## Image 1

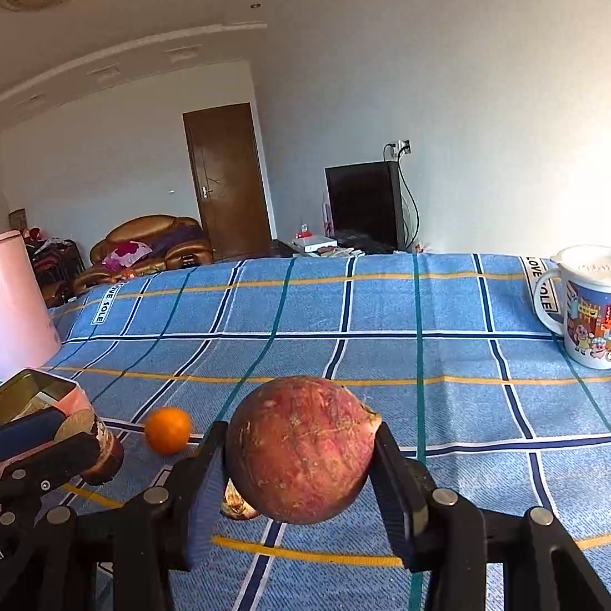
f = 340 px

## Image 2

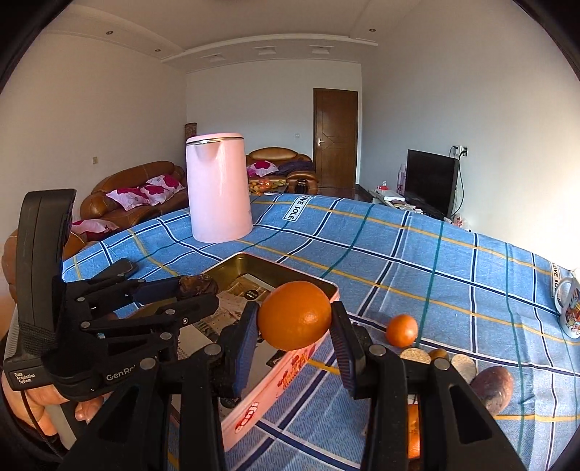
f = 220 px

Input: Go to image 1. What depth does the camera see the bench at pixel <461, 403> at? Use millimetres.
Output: The depth is 231 millimetres.
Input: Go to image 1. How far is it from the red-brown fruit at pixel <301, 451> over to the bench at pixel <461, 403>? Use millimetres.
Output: About 185 millimetres, straight-line.
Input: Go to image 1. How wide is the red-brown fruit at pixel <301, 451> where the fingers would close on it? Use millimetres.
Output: I'd put it at 44 millimetres.
